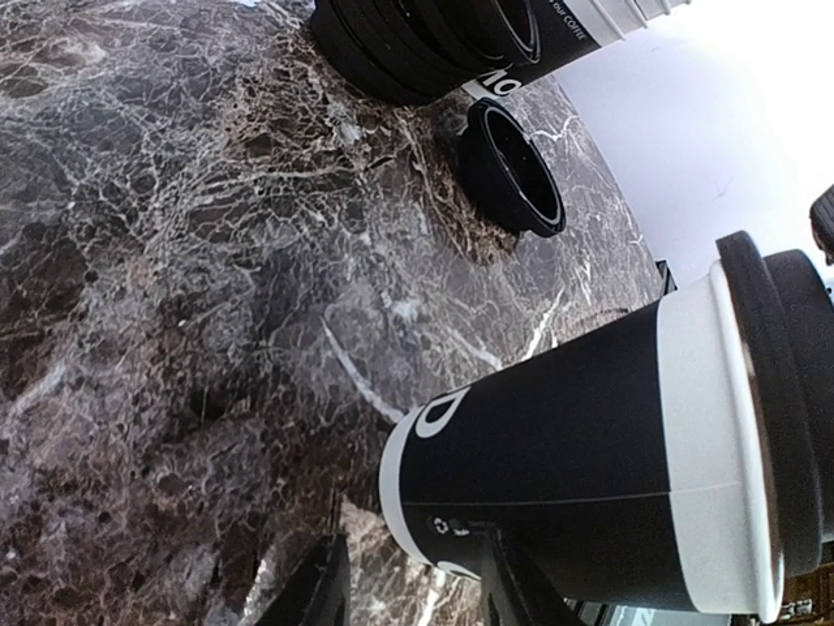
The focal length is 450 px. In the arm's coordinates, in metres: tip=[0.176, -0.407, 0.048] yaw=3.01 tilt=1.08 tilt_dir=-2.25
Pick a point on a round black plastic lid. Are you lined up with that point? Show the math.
Round black plastic lid: pixel (760, 313)
Spot straight below the gripper: (326, 542)
Offset right in the picture ≈ 0.011 m
Offset up in the picture ≈ 0.035 m
Picture right, in the arm's axes = (cos(yaw), sin(yaw)) = (cos(3.01), sin(3.01)) = (-0.991, 0.131)
Picture up, in the arm's axes = (-sin(yaw), cos(yaw)) = (-0.131, -0.991)
Move = offset right × picture right + offset up × picture up = 0.011 × (-0.991, 0.131) + 0.035 × (-0.131, -0.991) = (-0.015, -0.033) m
New position = tip + move = (0.176, -0.407) + (-0.015, -0.033) = (0.161, -0.440) m
Distance to move = √((-0.015)² + (-0.033)²) = 0.036 m
Lined up (within 0.02 m)? 0.036 ≥ 0.02, so no
